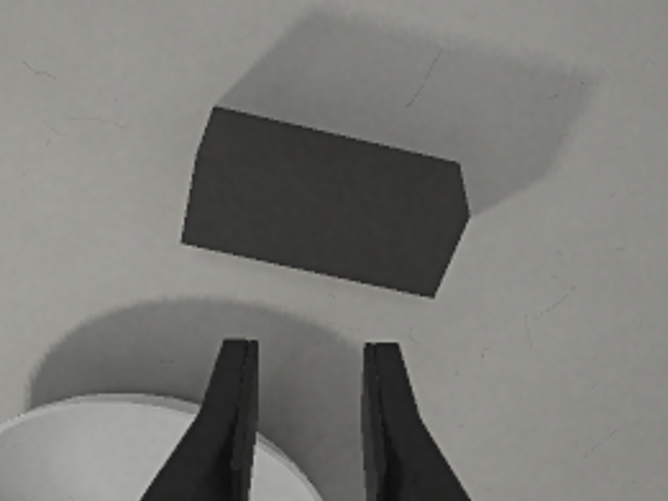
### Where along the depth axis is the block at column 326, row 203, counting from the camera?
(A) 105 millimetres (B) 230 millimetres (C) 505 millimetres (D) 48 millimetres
B

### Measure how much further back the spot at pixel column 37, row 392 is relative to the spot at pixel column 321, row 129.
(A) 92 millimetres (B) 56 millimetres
A

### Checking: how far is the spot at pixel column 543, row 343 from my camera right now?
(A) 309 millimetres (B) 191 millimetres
A

